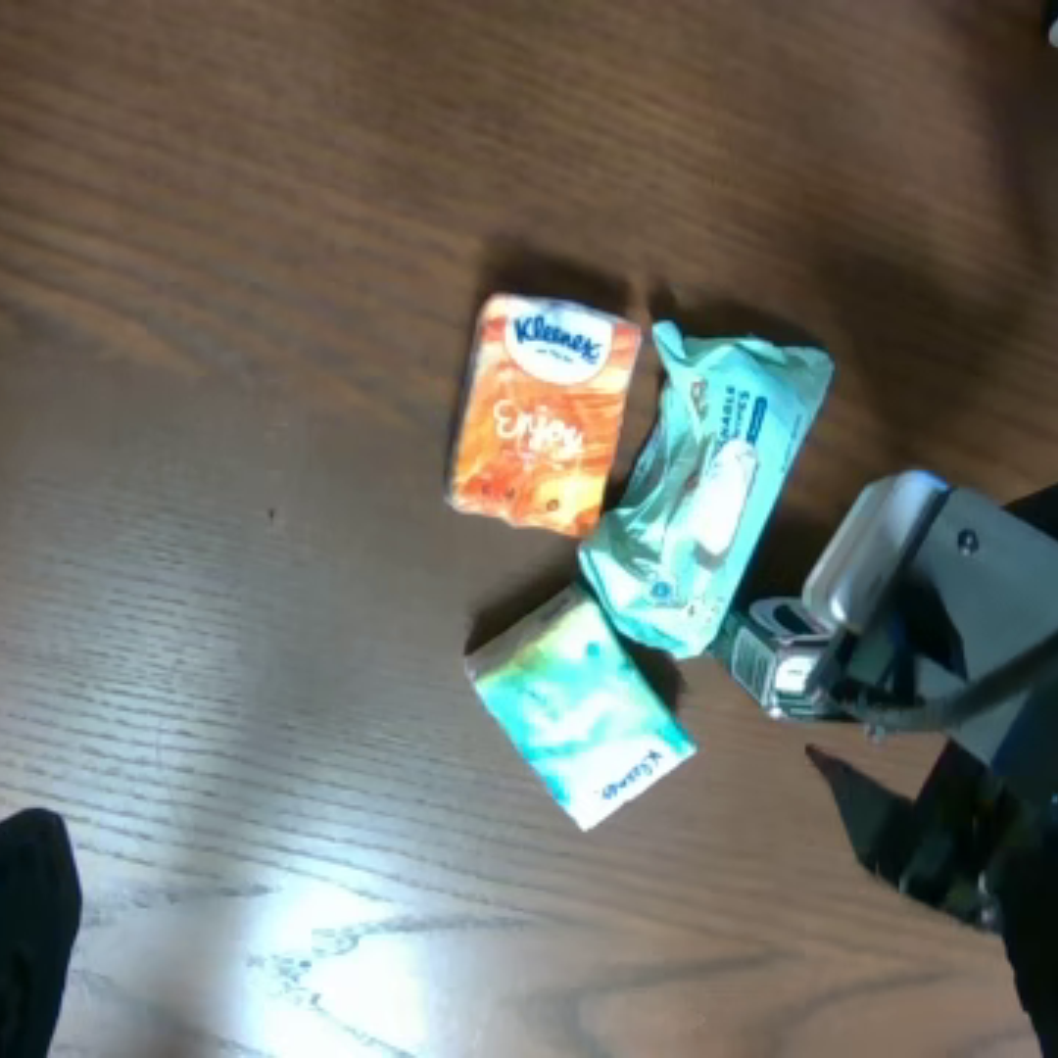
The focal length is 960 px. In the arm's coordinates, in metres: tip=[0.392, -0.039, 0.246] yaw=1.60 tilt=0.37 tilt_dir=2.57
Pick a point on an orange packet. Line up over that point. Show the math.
Orange packet: pixel (553, 351)
Where the gripper would land: (375, 516)
Gap right in the picture: about 0.058 m
Gap up in the picture: about 0.057 m
Picture right, in the arm's axes = (cos(yaw), sin(yaw)) = (cos(1.60), sin(1.60)) = (-0.029, 1.000)
Picture up, in the arm's axes = (-sin(yaw), cos(yaw)) = (-1.000, -0.029)
Move = gap right * picture right + gap up * picture up = 0.058 * (-0.029, 1.000) + 0.057 * (-1.000, -0.029) = (-0.059, 0.056) m
Goal = tip + move = (0.392, -0.039) + (-0.059, 0.056) = (0.333, 0.017) m
Length of the move = sqrt((-0.059)^2 + 0.056^2) = 0.081 m
Already lined up (within 0.02 m)? 0.081 >= 0.02, so no
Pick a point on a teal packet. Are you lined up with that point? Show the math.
Teal packet: pixel (671, 545)
Where the gripper would land: (375, 516)
Gap right in the picture: about 0.099 m
Gap up in the picture: about -0.008 m
Picture right, in the arm's axes = (cos(yaw), sin(yaw)) = (cos(1.60), sin(1.60)) = (-0.029, 1.000)
Picture up, in the arm's axes = (-sin(yaw), cos(yaw)) = (-1.000, -0.029)
Move = gap right * picture right + gap up * picture up = 0.099 * (-0.029, 1.000) + (-0.008) * (-1.000, -0.029) = (0.005, 0.099) m
Goal = tip + move = (0.392, -0.039) + (0.005, 0.099) = (0.397, 0.060) m
Length of the move = sqrt(0.005^2 + 0.099^2) = 0.099 m
Lined up (within 0.02 m)? 0.099 >= 0.02, so no
